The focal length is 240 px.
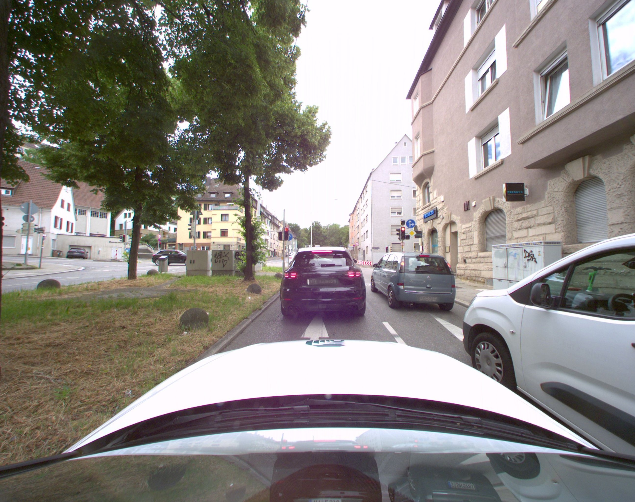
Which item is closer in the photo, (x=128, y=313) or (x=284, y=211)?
(x=128, y=313)

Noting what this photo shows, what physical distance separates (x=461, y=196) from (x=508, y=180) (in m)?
3.20

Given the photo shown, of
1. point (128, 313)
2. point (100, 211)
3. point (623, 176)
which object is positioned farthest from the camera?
point (100, 211)

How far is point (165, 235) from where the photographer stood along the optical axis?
65.2m

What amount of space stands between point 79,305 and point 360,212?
48.3m

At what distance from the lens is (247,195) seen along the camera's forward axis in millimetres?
9893

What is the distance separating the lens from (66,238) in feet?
110

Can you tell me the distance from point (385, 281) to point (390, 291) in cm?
45

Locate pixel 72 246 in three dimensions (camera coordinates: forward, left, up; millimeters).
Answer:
(34181, 35945, 485)

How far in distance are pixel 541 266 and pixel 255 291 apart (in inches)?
283

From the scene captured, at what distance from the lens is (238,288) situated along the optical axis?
27.3 feet

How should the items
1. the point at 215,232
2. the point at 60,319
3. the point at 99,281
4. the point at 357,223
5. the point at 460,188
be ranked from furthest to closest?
1. the point at 357,223
2. the point at 215,232
3. the point at 460,188
4. the point at 99,281
5. the point at 60,319

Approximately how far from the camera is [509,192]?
8075 mm

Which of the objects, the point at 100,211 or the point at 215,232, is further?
the point at 215,232

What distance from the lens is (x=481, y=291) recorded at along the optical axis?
2.94 meters

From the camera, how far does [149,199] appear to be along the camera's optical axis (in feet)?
31.7

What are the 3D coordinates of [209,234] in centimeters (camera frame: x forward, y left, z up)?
(5062, 2403, 321)

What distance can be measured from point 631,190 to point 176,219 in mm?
13312

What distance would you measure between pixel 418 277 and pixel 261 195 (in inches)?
281

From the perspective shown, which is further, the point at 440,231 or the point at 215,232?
the point at 215,232

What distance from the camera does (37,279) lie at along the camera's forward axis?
38.4 feet

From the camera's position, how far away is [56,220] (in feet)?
106

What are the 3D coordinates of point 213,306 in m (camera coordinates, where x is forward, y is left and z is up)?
(5.85, 2.68, -1.37)
